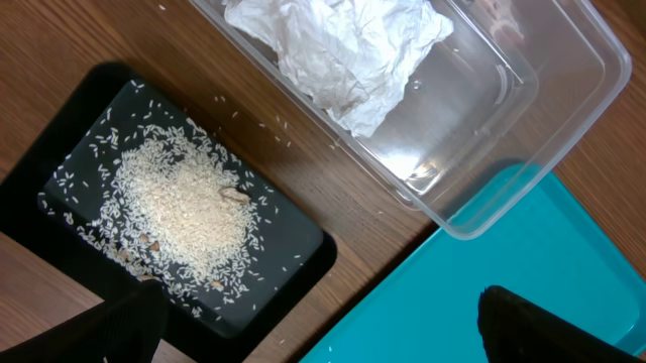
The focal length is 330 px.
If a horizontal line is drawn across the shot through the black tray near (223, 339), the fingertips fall above it.
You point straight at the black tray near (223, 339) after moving 11.3 cm to the left and 24.7 cm down.
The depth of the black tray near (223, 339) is 36.6 cm.
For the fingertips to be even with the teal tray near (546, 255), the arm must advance 23.2 cm.
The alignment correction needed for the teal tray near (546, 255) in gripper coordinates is 25.9 cm to the right and 17.1 cm down.
